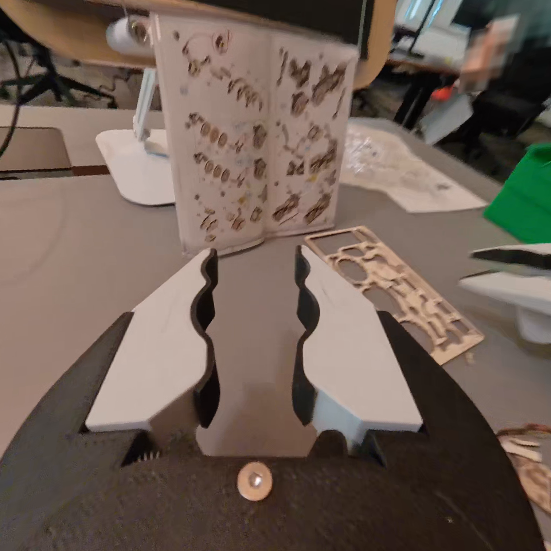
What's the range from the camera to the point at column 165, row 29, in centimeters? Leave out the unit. 18.3
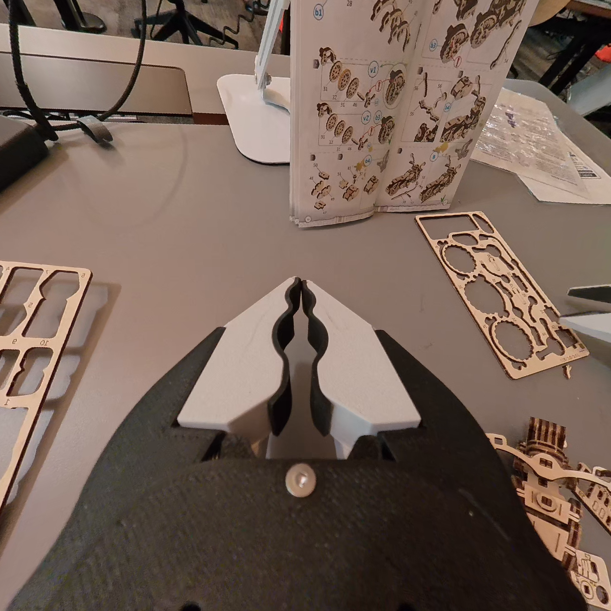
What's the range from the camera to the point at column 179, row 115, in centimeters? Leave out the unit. 27.0
